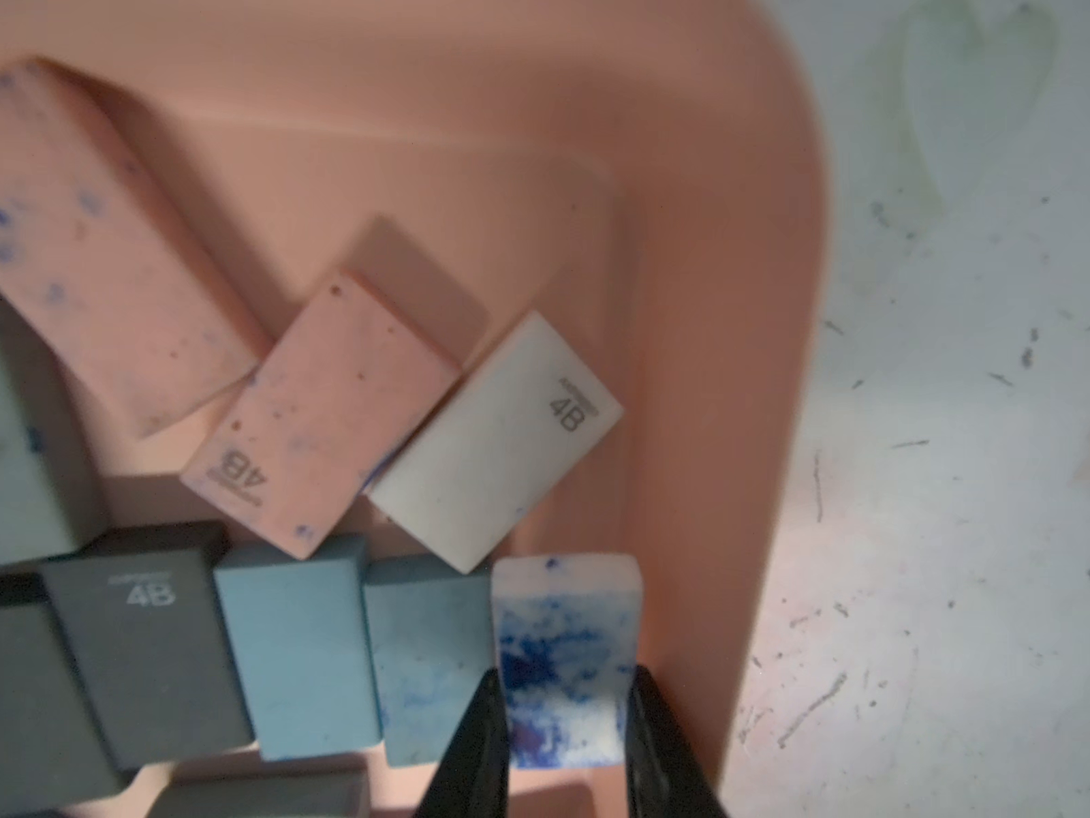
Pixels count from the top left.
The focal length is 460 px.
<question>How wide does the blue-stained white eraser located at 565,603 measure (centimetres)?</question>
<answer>2.5 centimetres</answer>
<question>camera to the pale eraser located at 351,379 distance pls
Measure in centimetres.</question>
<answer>8.0 centimetres</answer>
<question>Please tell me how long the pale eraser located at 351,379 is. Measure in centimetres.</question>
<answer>4.6 centimetres</answer>
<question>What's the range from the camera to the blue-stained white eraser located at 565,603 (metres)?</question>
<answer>0.082 metres</answer>
